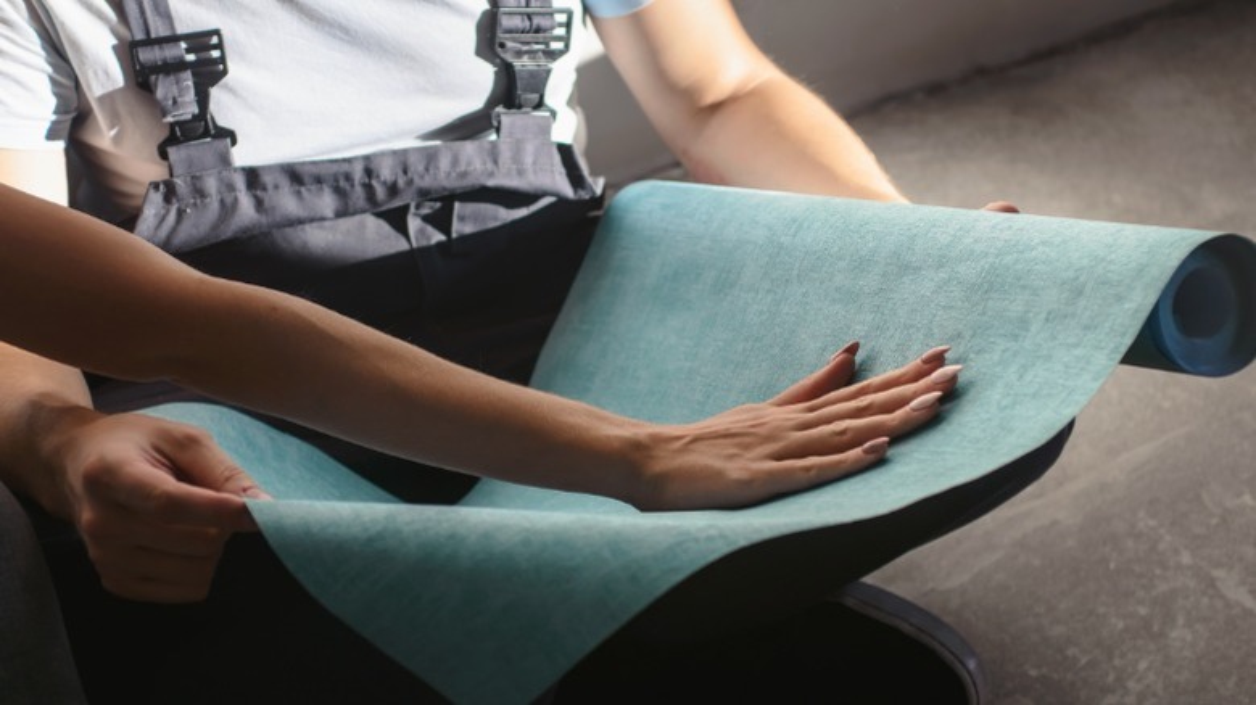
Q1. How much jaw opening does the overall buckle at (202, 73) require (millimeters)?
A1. About 51 millimeters

